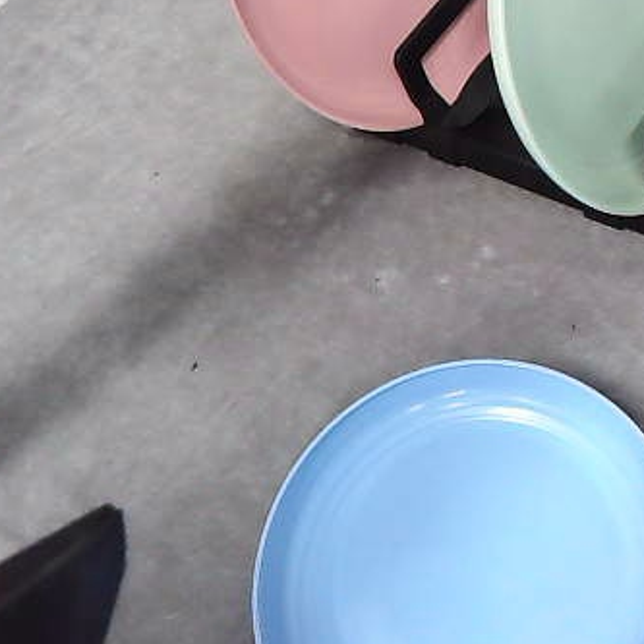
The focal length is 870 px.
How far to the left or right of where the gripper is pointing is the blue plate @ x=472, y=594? 2.1 cm to the right.
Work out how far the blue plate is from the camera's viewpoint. About 39.3 cm.
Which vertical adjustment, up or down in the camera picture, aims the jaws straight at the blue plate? Down.
